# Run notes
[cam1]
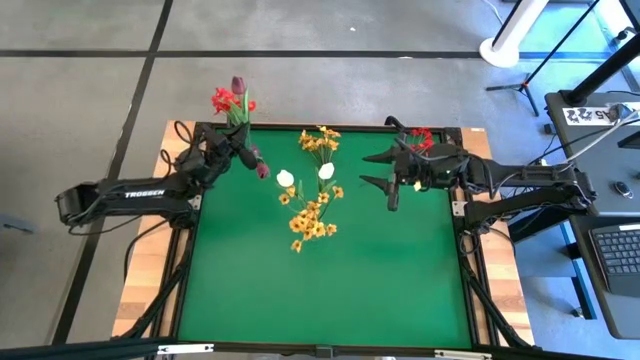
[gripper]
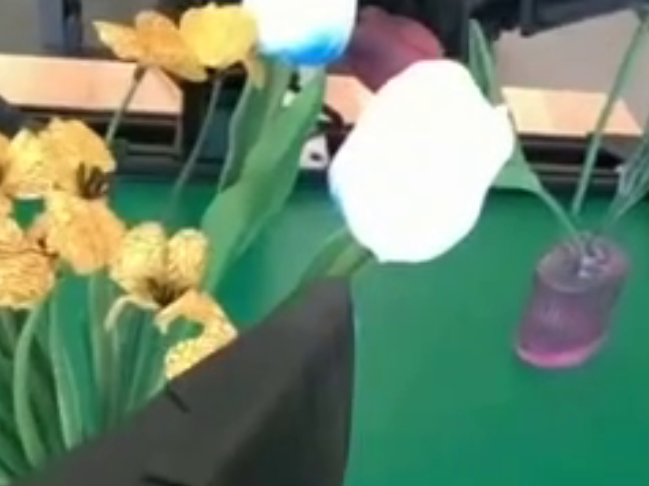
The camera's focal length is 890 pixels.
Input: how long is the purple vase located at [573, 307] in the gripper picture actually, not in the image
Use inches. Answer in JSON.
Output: {"answer_in": 3.5}
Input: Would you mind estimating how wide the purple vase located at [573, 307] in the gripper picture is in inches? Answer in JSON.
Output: {"answer_in": 2.1}
